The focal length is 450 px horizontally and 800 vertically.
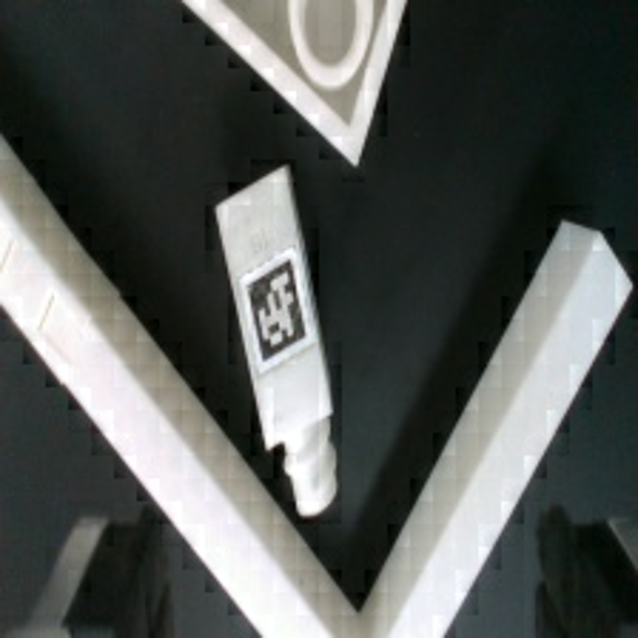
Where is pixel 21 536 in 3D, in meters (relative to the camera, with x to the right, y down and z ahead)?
(-0.151, 0.063, 0.225)

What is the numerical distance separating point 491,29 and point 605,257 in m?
0.074

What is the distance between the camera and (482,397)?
0.704 feet

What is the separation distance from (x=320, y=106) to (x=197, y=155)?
0.211 ft

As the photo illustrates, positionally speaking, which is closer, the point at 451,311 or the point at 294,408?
the point at 294,408

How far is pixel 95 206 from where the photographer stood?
8.20 inches

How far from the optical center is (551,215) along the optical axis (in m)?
0.214

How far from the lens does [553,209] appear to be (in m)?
0.214

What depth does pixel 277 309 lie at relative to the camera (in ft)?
0.614

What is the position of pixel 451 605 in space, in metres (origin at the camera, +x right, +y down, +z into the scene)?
(0.058, 0.075, 0.206)

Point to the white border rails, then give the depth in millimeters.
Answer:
[428, 542], 207 millimeters

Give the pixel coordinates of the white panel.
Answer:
(328,64)

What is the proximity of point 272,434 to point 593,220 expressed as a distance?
0.162 metres

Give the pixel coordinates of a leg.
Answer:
[274,320]

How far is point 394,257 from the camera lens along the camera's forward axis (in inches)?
8.43

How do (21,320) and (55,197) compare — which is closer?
(21,320)

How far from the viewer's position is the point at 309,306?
187 mm

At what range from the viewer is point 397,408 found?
222 millimetres

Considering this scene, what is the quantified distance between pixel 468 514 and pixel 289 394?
0.085 meters

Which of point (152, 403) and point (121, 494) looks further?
point (121, 494)
